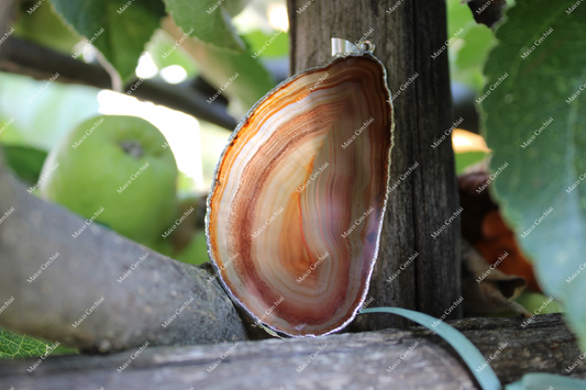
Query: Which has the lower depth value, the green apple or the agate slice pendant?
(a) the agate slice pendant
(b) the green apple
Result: (a)
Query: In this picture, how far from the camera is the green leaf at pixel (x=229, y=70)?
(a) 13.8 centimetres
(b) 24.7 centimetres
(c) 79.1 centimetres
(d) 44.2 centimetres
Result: (b)
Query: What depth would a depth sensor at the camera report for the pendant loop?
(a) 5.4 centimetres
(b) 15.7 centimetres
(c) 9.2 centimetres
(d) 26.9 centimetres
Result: (b)
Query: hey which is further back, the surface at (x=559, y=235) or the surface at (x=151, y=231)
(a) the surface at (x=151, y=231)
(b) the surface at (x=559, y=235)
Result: (a)
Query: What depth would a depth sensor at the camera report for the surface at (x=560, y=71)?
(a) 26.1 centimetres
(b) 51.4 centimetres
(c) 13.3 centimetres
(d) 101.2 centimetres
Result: (c)
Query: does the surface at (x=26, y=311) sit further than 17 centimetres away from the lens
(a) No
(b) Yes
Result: (a)
